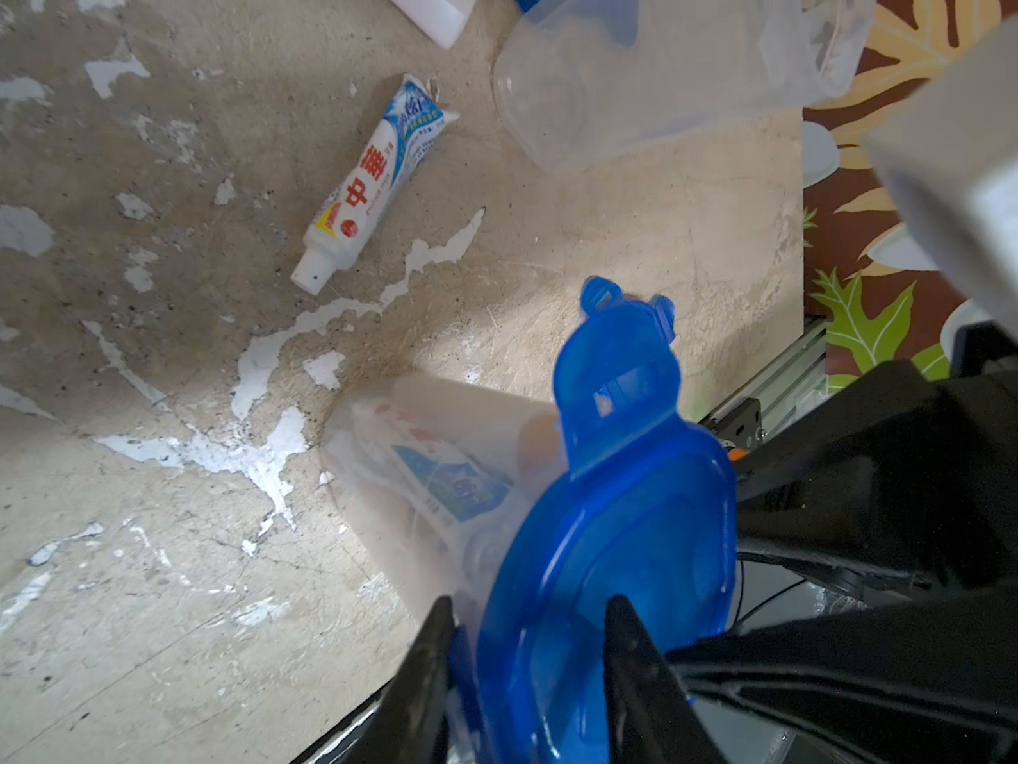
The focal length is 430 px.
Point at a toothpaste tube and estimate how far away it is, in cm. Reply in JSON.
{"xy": [415, 121], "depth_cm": 18.2}
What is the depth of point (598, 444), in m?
0.083
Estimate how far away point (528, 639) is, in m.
0.074
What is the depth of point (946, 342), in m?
0.469
